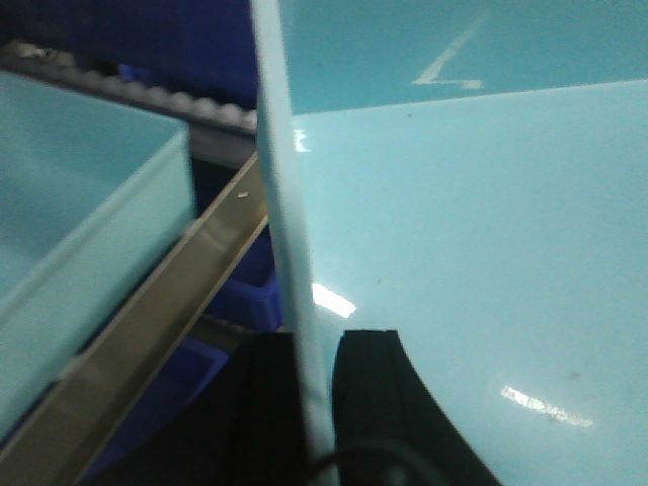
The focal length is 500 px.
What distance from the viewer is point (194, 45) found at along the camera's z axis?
56.0 cm

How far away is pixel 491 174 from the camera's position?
0.675 ft

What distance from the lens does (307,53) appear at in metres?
0.194

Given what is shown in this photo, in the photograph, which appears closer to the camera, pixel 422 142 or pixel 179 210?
pixel 422 142

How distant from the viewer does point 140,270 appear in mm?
398

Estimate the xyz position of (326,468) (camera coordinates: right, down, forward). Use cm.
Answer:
(0.2, 3.7, 7.5)

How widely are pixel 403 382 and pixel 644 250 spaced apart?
166 millimetres

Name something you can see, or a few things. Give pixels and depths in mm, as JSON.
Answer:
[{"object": "steel shelf", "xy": [173, 294], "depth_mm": 418}]

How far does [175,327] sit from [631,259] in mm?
348

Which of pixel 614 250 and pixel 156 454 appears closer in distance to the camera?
pixel 156 454

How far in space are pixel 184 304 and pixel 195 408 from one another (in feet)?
1.213

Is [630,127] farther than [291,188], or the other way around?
[630,127]

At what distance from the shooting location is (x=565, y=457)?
0.516ft

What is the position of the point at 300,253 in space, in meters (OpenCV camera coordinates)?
(-0.002, 0.007, 0.102)

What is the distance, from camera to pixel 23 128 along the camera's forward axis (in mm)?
484

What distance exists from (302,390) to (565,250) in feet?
0.483

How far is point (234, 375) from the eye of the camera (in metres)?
0.092

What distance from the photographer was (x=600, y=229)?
199 millimetres
